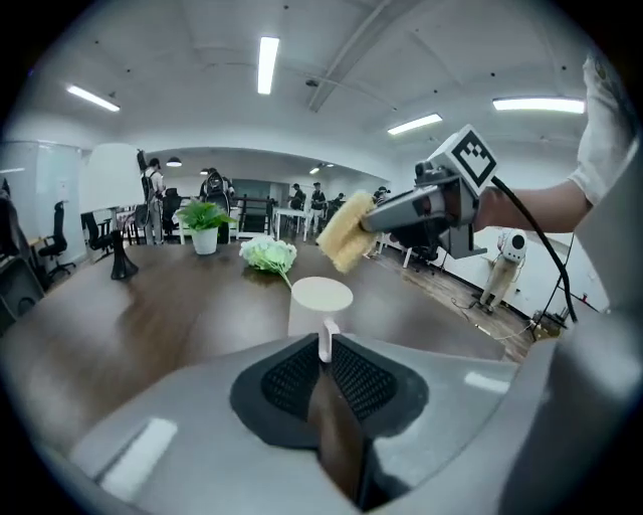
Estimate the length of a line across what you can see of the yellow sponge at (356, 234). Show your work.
Physical span: about 6.4 cm
Edge pixels: (335, 214), (370, 248)
Span in pixels = sqrt((370 - 335)^2 + (248 - 214)^2) = 49 px
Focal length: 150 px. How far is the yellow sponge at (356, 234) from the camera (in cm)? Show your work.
Depth = focal length * physical span / span in pixels = 150 * 6.4 / 49 = 19.6 cm
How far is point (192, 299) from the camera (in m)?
0.260
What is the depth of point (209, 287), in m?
0.315
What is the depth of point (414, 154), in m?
3.208
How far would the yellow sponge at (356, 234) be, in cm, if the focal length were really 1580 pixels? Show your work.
Depth = focal length * physical span / span in pixels = 1580 * 6.4 / 49 = 206.4 cm
